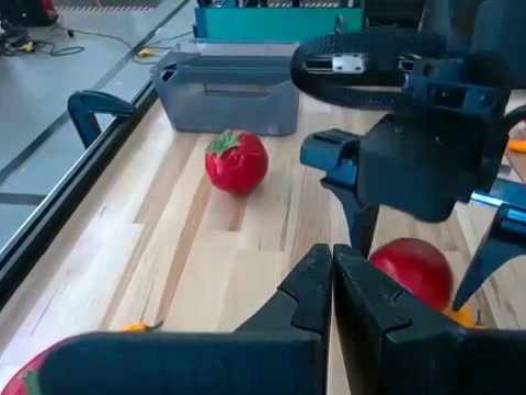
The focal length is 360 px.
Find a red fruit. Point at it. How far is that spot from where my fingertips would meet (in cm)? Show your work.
Where the fingertips would meet: at (334, 262), depth ≈ 11.0 cm
Red fruit: at (237, 154), depth ≈ 36.0 cm
Forward = object depth − fingertip depth = 36.0 − 11.0 = 25.0 cm
Right of the fingertips ≈ -7.5 cm
Down from the fingertips ≈ -6.6 cm
Total distance = √(forward² + right² + down²) = √(25.0² + (-7.5)² + (-6.6)²) = 26.9 cm
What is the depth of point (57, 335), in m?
0.277
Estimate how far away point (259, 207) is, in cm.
38.1
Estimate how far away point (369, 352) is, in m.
0.067
